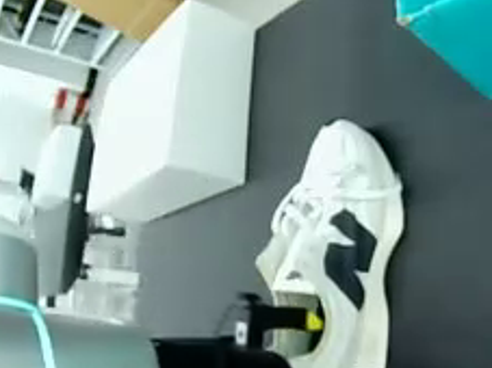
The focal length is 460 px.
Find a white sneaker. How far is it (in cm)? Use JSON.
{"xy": [337, 224], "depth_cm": 45.5}
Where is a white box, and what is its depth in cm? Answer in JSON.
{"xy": [172, 124], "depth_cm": 62.1}
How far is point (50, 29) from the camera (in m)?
4.135
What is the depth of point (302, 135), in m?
0.622
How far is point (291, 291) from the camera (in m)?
0.450
